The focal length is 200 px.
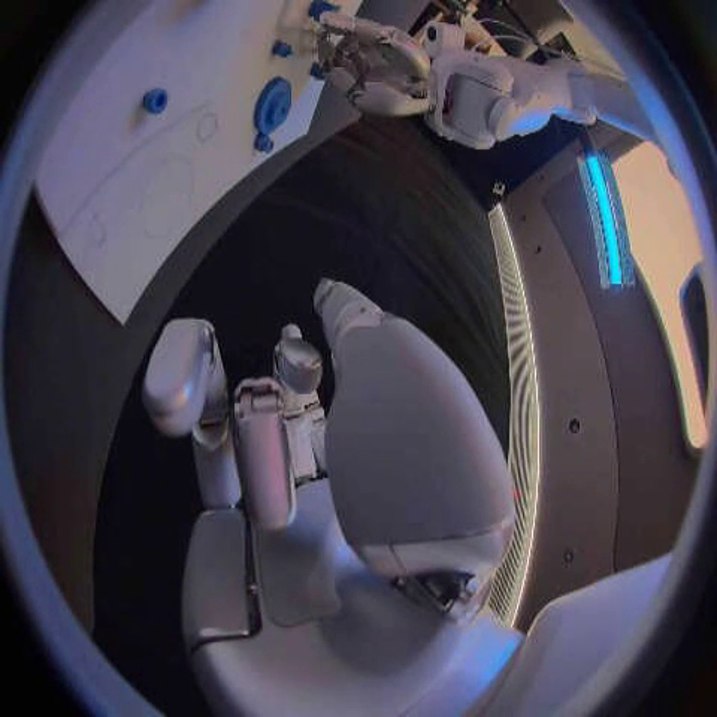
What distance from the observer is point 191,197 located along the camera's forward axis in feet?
0.474
